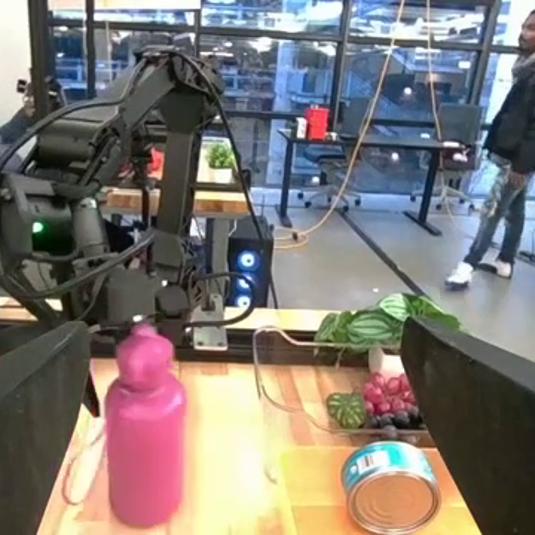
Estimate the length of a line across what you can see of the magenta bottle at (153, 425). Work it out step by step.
Actual size ≈ 6.6 cm
Endpoints: (107, 425), (183, 425)
Apparent size = 183 - 107 = 76 px
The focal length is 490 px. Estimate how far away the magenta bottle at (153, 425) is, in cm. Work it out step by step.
Distance = focal length * actual size / apparent size = 490 * 6.6 / 76 = 42.6 cm
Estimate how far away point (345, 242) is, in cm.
400.0
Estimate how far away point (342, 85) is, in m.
4.218
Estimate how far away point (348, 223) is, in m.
4.597
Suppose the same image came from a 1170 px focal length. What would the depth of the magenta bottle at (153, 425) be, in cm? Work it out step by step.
Distance = focal length * actual size / apparent size = 1170 * 6.6 / 76 = 101.6 cm
